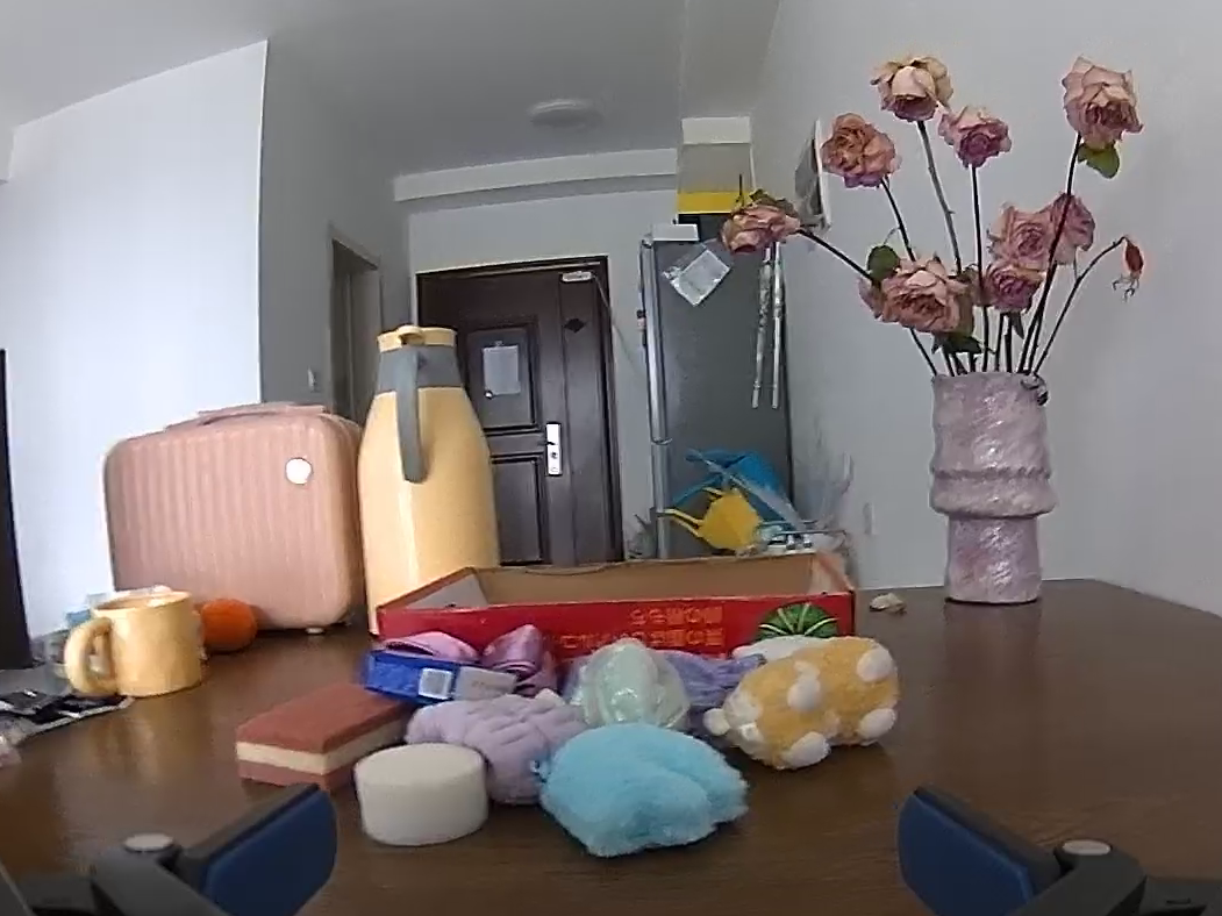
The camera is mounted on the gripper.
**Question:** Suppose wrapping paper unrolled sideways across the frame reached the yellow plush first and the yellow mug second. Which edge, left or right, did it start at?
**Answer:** right

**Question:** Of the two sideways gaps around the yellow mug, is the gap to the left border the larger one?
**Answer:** no

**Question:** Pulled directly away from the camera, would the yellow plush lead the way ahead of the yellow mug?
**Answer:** no

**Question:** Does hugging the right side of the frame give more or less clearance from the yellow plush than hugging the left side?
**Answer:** less

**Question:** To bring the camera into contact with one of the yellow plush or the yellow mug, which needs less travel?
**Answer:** the yellow plush

